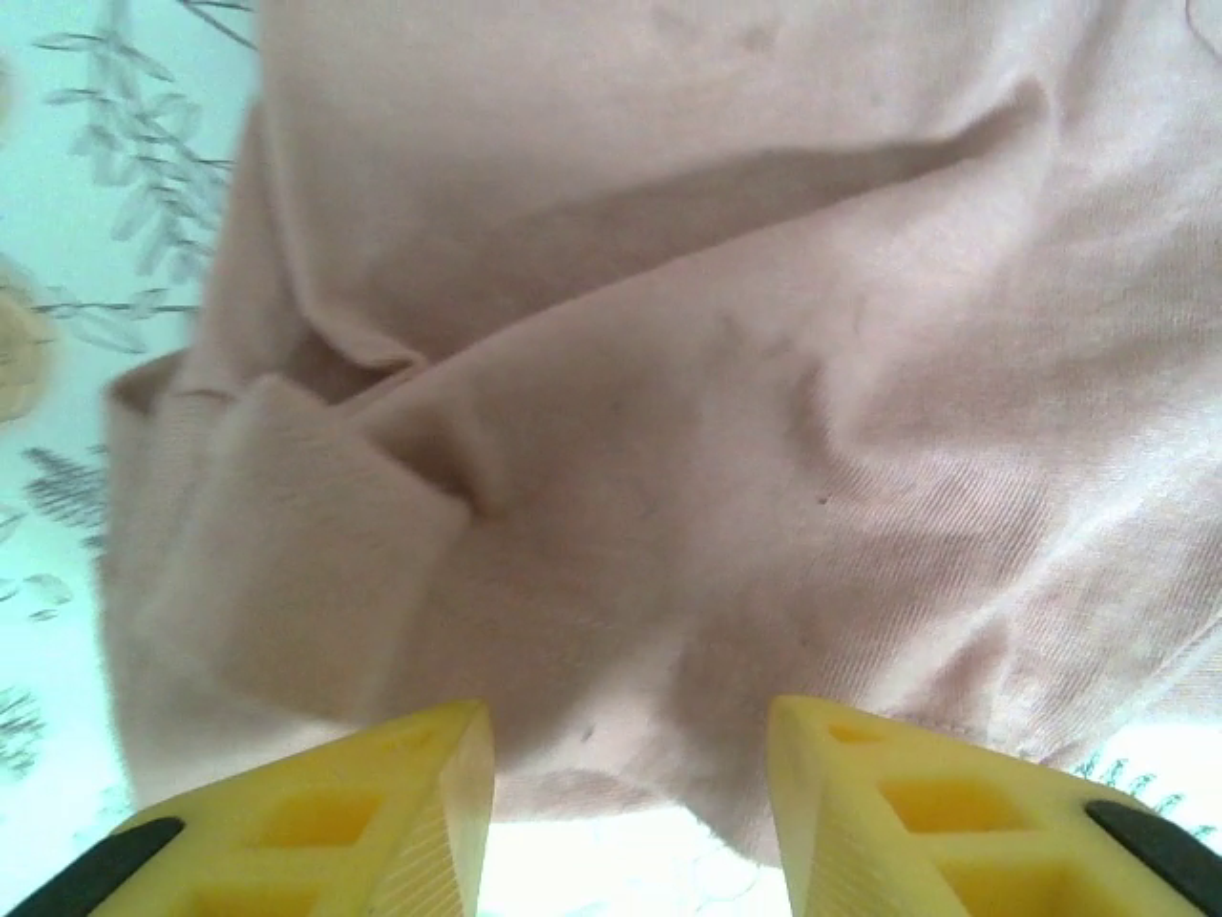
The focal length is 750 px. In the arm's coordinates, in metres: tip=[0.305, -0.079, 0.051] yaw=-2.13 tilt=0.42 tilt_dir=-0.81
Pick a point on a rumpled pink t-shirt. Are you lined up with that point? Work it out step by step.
Rumpled pink t-shirt: at (726, 383)
Going straight down, the gripper lands at: (616, 681)
Error right in the picture ~ 0.018 m
Error up in the picture ~ 0.044 m
Picture right, in the arm's axes = (cos(yaw), sin(yaw)) = (cos(-2.13), sin(-2.13)) = (-0.531, -0.848)
Picture up, in the arm's axes = (-sin(yaw), cos(yaw)) = (0.848, -0.531)
Move = error right * picture right + error up * picture up = 0.018 * (-0.531, -0.848) + 0.044 * (0.848, -0.531) = (0.028, -0.039) m
Goal = tip + move = (0.305, -0.079) + (0.028, -0.039) = (0.333, -0.118) m
Distance to move = sqrt(0.028**2 + (-0.039)**2) = 0.048 m
Lined up (within 0.02 m)? 0.048 >= 0.02, so no
